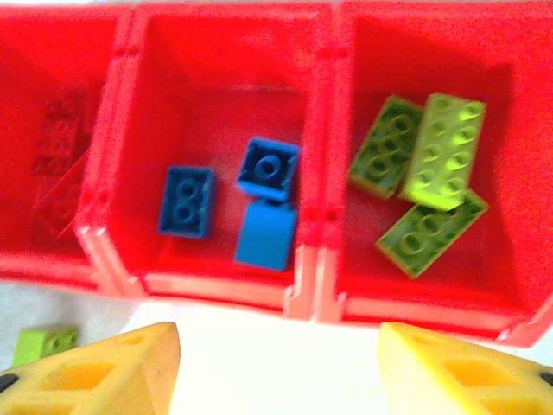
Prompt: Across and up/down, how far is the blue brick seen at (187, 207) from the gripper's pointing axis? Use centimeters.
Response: Left 6 centimeters; down 3 centimeters

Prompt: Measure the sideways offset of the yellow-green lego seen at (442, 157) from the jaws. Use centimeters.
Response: Right 10 centimeters

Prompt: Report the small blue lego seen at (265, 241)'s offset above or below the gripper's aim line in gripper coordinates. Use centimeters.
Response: Down 4 centimeters

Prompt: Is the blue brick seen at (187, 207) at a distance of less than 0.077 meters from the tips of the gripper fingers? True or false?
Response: False

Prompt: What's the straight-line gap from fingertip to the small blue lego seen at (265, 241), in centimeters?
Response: 12 centimeters

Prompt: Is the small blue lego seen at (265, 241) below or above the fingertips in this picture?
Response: Above

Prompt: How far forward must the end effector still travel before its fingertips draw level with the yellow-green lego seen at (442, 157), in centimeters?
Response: 12 centimeters

